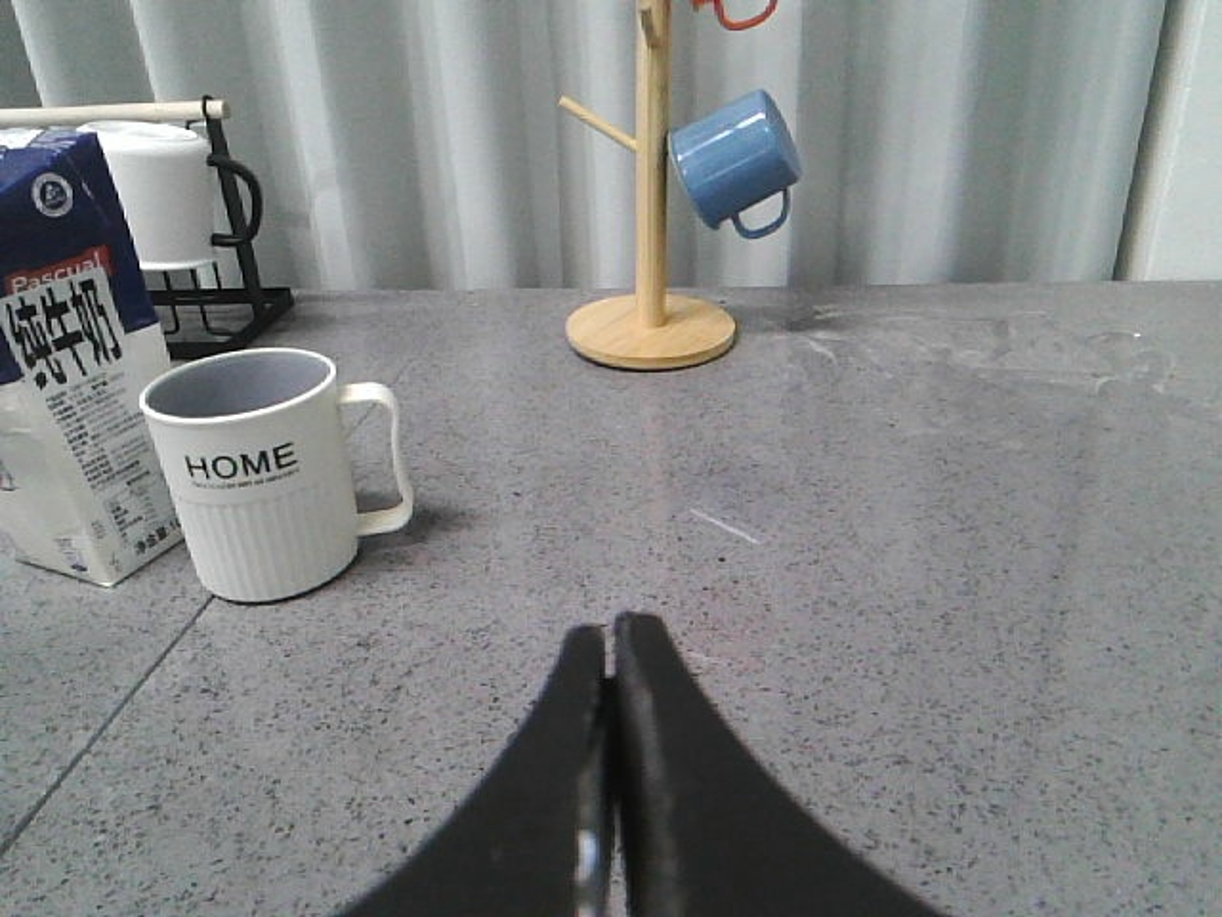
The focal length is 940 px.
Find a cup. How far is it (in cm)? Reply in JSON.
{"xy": [254, 480], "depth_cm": 40.3}
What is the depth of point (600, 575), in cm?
43.9
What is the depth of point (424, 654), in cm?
39.6
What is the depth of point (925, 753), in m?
0.335
